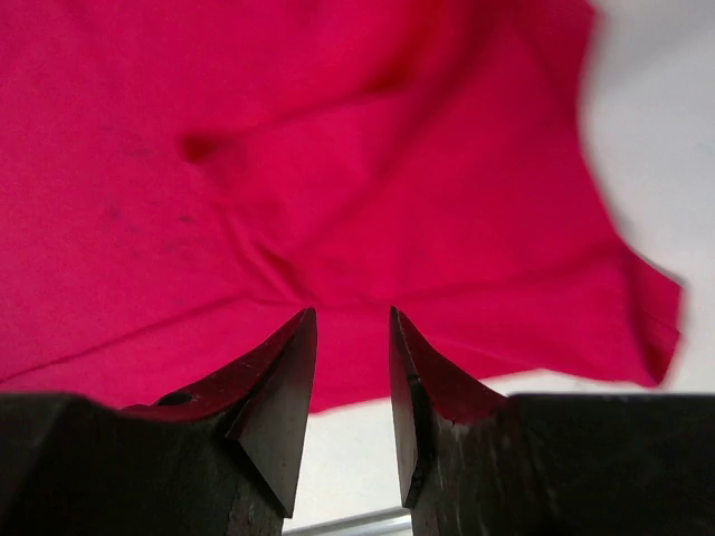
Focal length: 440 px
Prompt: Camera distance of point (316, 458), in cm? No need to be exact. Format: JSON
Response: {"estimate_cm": 37}

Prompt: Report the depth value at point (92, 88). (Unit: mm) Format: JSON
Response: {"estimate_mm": 249}

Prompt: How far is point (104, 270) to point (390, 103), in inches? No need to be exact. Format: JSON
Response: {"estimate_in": 10}

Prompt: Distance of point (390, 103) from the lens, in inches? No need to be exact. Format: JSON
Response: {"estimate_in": 8}

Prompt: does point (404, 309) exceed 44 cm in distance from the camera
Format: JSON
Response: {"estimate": false}

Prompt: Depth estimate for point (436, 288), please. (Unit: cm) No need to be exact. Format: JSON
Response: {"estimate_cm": 25}

